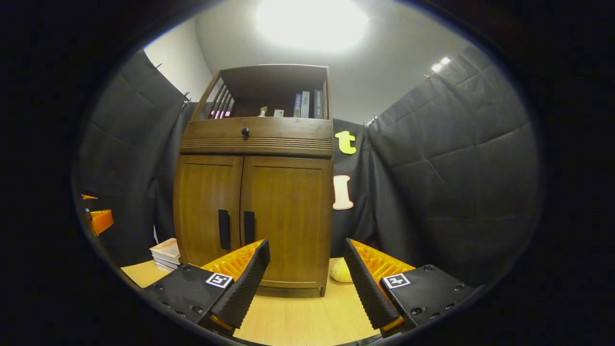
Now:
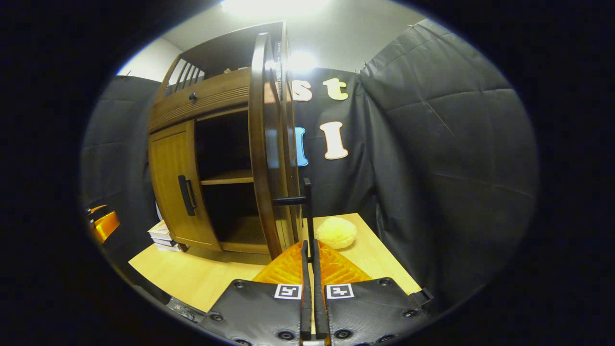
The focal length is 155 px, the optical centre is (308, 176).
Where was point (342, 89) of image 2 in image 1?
[351, 143]
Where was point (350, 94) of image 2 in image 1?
[357, 148]
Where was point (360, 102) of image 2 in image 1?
[366, 156]
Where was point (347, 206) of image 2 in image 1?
hidden
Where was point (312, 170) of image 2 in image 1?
hidden
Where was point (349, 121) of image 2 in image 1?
[355, 175]
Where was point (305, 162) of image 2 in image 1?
hidden
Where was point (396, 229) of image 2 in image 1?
hidden
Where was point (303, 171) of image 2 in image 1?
hidden
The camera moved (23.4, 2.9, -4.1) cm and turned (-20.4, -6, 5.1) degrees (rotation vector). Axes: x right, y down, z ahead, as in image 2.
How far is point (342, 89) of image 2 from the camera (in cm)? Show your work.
Same point in image 1: (351, 143)
Lens distortion: too large to triangulate
Depth by eye ≈ 136.9 cm
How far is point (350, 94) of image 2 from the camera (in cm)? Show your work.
Same point in image 1: (357, 148)
Lens distortion: too large to triangulate
Depth by eye ≈ 135.3 cm
